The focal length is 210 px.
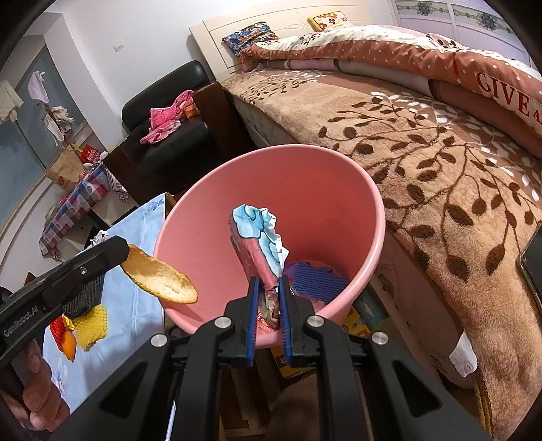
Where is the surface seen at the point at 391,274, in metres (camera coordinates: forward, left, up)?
(0.235, -0.159, -0.058)

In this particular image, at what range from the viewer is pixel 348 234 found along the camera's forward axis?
0.250 metres

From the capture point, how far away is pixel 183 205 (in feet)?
0.772

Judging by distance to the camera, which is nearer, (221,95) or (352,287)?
(352,287)

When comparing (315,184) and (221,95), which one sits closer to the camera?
(315,184)

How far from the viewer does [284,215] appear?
0.299 m

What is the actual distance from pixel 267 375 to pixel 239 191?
43.2cm

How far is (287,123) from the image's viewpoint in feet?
1.232

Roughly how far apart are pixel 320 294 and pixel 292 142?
30.9 centimetres

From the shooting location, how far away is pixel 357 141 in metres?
0.235

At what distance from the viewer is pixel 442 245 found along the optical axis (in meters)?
0.130

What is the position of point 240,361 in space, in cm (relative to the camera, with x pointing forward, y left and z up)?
(6.4, 1.0, -4.7)

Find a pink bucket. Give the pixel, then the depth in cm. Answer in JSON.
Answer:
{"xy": [379, 210], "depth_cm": 13.8}

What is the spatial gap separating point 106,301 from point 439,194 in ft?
1.453

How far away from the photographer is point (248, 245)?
0.134 metres

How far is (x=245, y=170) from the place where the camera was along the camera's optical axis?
0.258 m

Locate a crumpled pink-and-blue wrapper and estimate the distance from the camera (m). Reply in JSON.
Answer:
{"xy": [260, 237], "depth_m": 0.138}

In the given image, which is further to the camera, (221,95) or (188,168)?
(188,168)

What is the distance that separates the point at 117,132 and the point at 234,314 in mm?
2067

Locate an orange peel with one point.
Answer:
[159,274]
